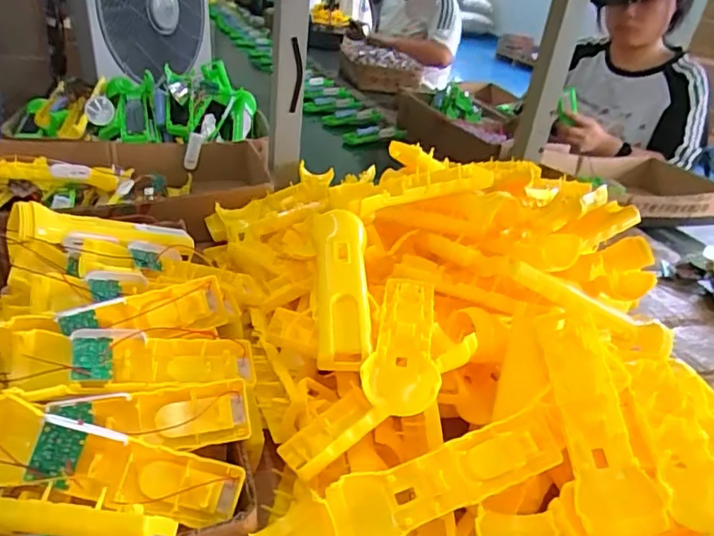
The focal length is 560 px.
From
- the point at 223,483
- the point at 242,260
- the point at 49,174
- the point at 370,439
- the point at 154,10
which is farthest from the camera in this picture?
the point at 154,10

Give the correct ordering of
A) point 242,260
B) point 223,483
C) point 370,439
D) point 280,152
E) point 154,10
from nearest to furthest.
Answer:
point 223,483 → point 370,439 → point 242,260 → point 280,152 → point 154,10

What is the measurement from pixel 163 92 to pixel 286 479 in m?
0.768

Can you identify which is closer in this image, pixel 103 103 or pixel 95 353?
pixel 95 353

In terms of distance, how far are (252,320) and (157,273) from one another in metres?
0.110

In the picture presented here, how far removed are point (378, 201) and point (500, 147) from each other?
0.713 metres

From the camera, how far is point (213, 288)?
1.556 feet

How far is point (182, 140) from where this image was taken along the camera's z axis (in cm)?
91.9

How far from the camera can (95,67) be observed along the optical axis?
1088 mm

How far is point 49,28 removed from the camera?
1.967 meters

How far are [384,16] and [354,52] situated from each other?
45.3 cm

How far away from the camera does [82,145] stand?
890 millimetres

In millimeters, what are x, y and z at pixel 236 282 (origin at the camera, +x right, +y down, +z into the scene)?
(-121, 15, 563)

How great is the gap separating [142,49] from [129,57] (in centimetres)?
3.4

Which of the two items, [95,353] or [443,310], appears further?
[443,310]

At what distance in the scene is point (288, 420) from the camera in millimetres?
434

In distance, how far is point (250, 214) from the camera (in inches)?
29.55

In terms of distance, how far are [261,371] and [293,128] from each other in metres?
0.466

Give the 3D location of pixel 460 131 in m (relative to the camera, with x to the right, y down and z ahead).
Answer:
(0.223, -0.293, 1.238)

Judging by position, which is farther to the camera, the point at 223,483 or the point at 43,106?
the point at 43,106

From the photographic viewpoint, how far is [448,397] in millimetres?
447

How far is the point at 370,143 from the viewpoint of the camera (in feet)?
4.364

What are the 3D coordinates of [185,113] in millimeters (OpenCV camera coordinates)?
(-293, -263, 967)
